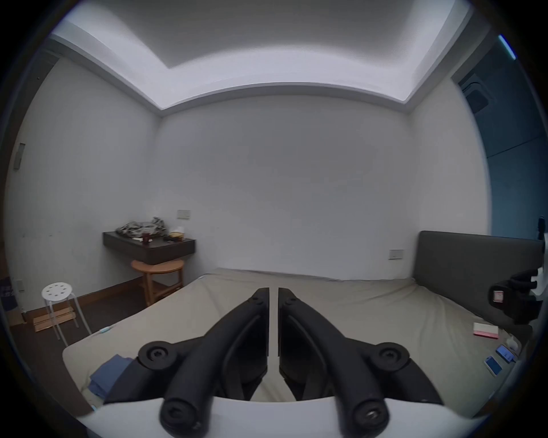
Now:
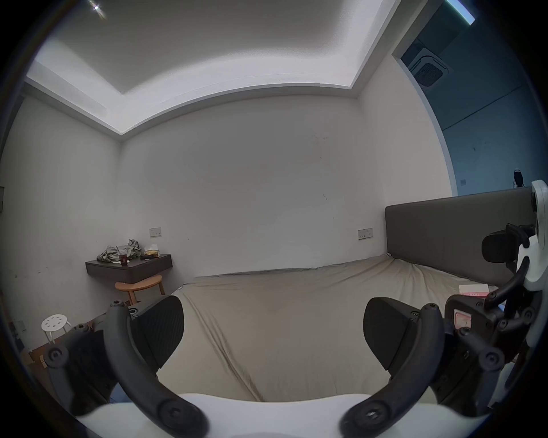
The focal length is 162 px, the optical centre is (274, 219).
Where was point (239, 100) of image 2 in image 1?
[291, 94]
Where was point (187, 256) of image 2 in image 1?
[213, 244]
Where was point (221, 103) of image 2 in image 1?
[271, 94]
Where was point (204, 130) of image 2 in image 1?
[251, 119]
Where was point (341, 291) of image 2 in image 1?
[368, 311]
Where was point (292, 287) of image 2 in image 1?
[319, 297]
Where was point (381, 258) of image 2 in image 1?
[406, 282]
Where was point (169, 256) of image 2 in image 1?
[193, 241]
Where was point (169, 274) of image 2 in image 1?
[190, 260]
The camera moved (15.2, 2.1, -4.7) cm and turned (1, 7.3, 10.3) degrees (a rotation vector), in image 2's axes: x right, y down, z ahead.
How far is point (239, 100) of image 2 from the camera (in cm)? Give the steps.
In image 1: (291, 94)
Lens distortion: too large to triangulate
Depth ≈ 149.8 cm
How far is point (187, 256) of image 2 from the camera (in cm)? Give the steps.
In image 1: (213, 244)
Lens distortion: too large to triangulate
Depth ≈ 148.9 cm
